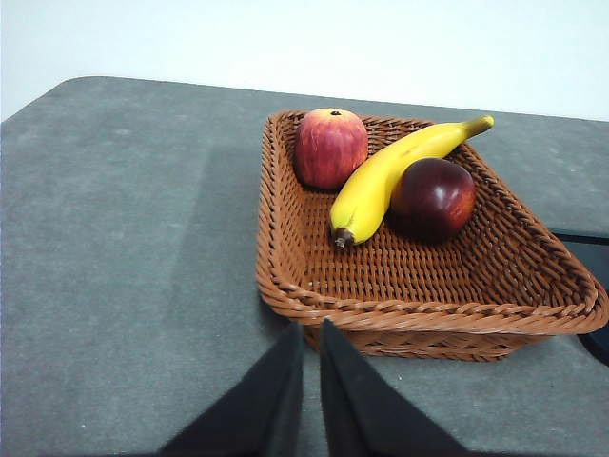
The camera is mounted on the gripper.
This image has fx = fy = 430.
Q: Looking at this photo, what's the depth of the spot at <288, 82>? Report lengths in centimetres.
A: I'd say 70.8 centimetres.
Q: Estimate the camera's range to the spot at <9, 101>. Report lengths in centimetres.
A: The spot at <9, 101> sits about 67.8 centimetres away.
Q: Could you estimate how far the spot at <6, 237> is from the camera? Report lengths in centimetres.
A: The depth is 32.4 centimetres.
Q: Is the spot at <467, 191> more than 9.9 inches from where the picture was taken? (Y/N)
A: Y
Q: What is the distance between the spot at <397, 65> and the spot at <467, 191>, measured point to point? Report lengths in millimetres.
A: My estimate is 444 millimetres.
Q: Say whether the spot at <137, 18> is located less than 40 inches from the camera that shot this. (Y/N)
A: Y
